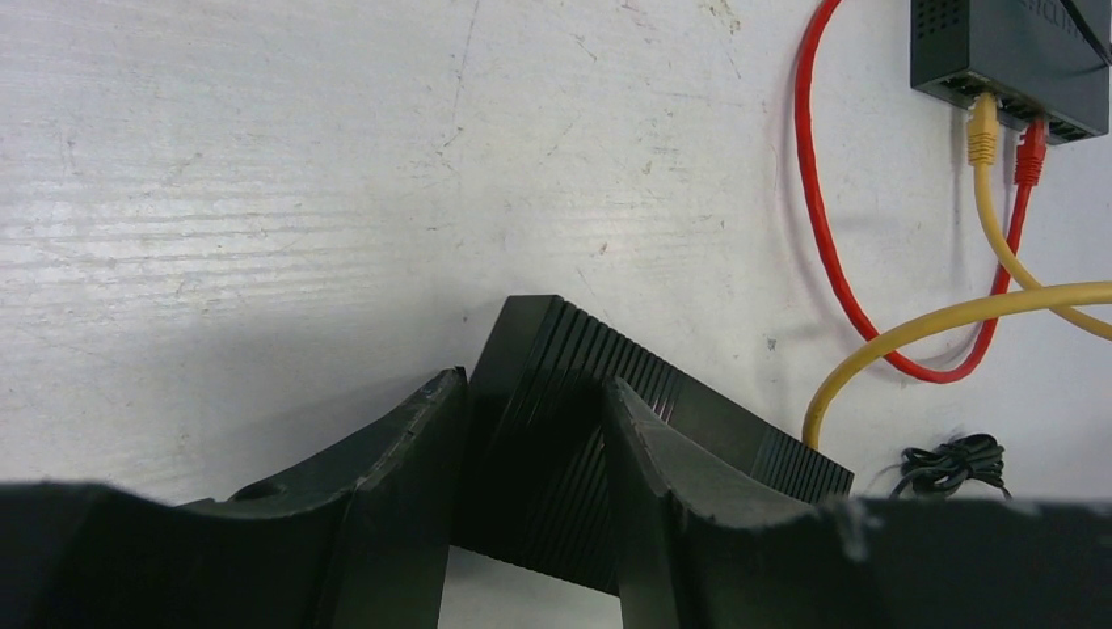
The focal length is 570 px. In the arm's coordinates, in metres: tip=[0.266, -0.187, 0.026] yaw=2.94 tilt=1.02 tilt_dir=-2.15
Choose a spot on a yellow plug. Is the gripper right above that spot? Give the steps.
Yellow plug: pixel (982, 130)
Spot straight below the gripper: (533, 385)
Error right in the image ≈ 0.247 m
Error up in the image ≈ 0.116 m
Image right, in the arm's axes = (cos(yaw), sin(yaw)) = (cos(2.94), sin(2.94)) = (-0.980, 0.200)
Image up, in the arm's axes = (-sin(yaw), cos(yaw)) = (-0.200, -0.980)
Move = error right · image right + error up · image up = 0.247 · (-0.980, 0.200) + 0.116 · (-0.200, -0.980) = (-0.265, -0.064) m
New position = tip + move = (0.266, -0.187) + (-0.265, -0.064) = (0.001, -0.251) m
Distance to move = √((-0.265)² + (-0.064)²) = 0.273 m
Lined up (within 0.02 m)? 0.273 ≥ 0.02, so no
